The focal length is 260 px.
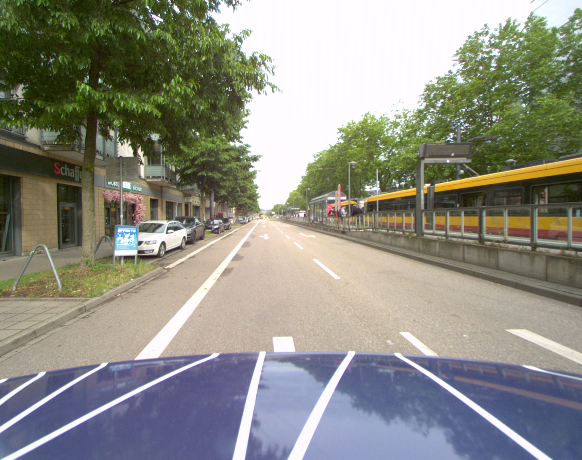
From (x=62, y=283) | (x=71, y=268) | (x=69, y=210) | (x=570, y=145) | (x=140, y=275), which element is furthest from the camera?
(x=570, y=145)

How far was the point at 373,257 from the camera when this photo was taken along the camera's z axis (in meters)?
10.4

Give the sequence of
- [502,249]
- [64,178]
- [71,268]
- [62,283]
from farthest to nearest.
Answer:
[64,178] > [71,268] > [502,249] > [62,283]

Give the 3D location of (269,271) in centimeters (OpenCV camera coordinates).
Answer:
(-72, 127, 816)

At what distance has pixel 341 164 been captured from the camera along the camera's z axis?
48816 millimetres

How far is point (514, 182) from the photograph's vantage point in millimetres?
12873

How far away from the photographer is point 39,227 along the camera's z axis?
950 centimetres

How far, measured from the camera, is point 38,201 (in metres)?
9.42

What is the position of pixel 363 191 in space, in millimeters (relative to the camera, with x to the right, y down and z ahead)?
(17595, -9837, 68434)

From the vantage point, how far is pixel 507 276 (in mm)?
6311

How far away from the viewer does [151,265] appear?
930 cm

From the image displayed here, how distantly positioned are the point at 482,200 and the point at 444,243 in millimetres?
12136

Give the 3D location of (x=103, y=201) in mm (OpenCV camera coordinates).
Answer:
(-10538, -1606, 13638)

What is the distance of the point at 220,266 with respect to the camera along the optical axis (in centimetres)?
906

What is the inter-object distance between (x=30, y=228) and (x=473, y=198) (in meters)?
23.6

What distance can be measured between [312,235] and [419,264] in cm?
1267

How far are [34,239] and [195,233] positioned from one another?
7.44 metres

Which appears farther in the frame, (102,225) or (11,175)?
(102,225)

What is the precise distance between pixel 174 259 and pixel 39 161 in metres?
6.44

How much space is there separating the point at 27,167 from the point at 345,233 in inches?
635

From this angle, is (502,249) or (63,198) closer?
(502,249)

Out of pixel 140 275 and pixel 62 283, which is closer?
pixel 62 283

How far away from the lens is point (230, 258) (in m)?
10.7
